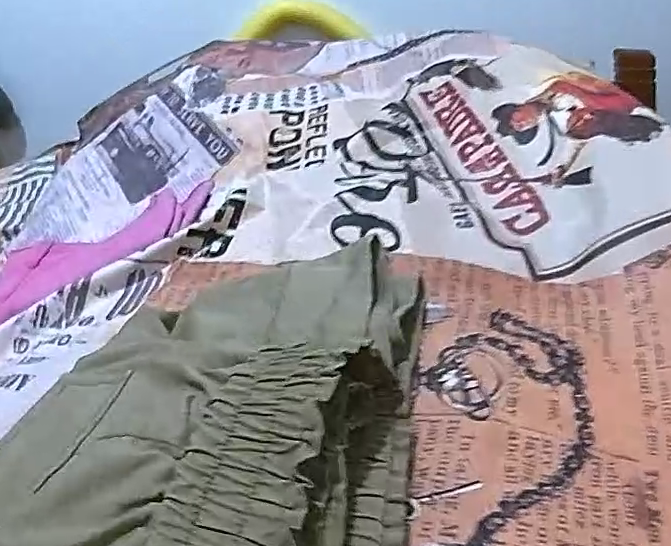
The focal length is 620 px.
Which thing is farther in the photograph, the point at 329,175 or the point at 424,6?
the point at 424,6

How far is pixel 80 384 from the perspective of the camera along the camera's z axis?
30.2 centimetres

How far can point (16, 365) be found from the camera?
0.40m

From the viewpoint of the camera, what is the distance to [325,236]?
468 millimetres

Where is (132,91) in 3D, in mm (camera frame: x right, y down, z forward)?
(-286, -280, 855)

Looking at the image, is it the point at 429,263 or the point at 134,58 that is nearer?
the point at 429,263

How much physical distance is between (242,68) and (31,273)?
0.40 metres

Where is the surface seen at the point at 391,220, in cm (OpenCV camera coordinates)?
(4.1, -4.0, 45.7)

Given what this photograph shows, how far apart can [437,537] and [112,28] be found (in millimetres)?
1683

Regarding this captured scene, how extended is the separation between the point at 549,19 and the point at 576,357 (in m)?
1.41

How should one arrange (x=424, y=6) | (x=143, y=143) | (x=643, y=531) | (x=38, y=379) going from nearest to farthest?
(x=643, y=531) < (x=38, y=379) < (x=143, y=143) < (x=424, y=6)

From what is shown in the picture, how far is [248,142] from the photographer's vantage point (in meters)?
0.70

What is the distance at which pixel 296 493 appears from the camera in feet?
0.66

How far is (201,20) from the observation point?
5.065 ft

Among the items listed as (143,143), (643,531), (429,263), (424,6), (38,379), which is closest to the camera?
(643,531)

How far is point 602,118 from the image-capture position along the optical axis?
1.629 feet

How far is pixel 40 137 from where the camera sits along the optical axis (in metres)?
1.75

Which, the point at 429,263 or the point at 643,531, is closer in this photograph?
the point at 643,531

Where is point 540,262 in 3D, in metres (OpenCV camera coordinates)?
(0.146, -0.013, 0.428)

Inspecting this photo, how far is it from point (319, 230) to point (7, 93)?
1627 mm

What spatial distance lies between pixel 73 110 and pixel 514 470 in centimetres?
177.5

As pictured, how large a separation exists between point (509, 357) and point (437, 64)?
1.429 ft

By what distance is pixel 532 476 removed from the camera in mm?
256
